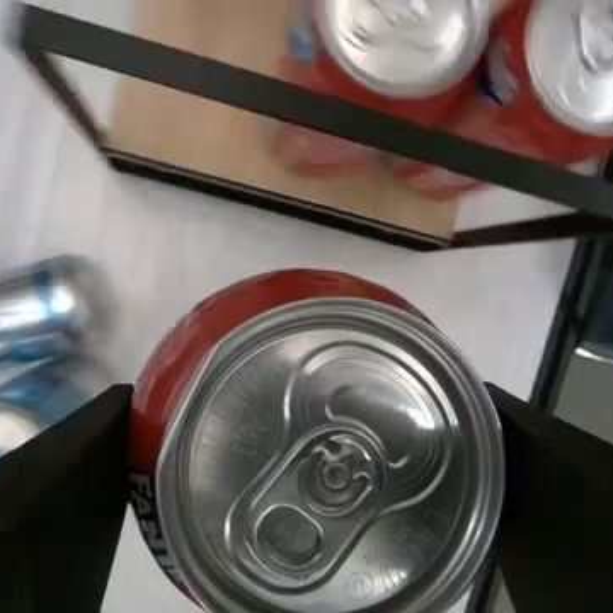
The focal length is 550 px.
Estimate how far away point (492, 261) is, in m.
0.360
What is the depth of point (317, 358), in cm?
8.7
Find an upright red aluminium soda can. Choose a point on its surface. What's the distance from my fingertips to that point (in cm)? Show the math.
Where the fingertips would meet: pixel (285, 408), depth ~ 11.0 cm
Upright red aluminium soda can: pixel (312, 446), depth ~ 8.7 cm
Ahead = object depth - fingertip depth = 8.7 - 11.0 = -2.3 cm
Right of the fingertips ~ 0.2 cm
Down from the fingertips ~ 0.2 cm
Total distance = sqrt(ahead**2 + right**2 + down**2) = sqrt((-2.3)**2 + 0.2**2 + 0.2**2) = 2.3 cm
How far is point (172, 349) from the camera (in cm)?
9.5
